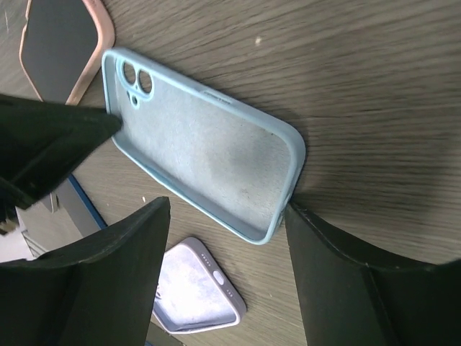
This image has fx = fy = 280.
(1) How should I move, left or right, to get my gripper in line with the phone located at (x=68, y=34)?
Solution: left
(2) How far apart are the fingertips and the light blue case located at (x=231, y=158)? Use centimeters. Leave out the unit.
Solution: 2.8
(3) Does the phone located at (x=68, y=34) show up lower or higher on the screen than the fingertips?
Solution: higher
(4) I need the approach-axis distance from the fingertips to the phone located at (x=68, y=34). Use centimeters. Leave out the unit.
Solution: 12.7
